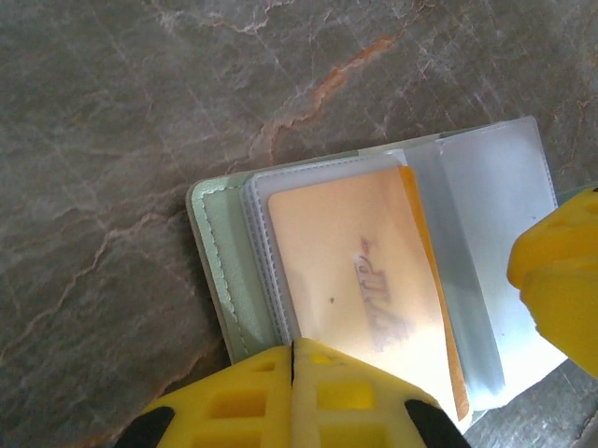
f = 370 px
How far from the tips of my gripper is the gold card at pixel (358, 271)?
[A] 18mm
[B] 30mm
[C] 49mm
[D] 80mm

B

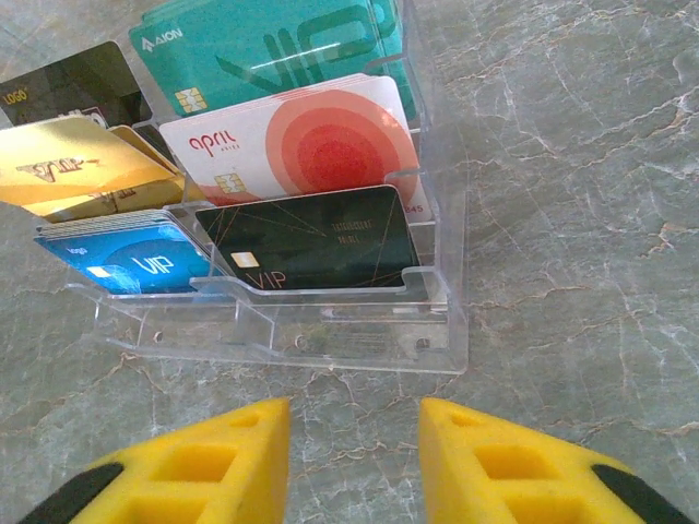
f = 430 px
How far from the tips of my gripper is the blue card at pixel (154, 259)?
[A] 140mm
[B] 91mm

A

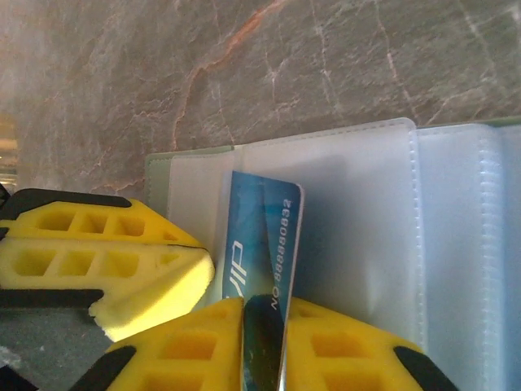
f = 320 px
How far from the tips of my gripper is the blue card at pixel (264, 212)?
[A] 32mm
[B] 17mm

A

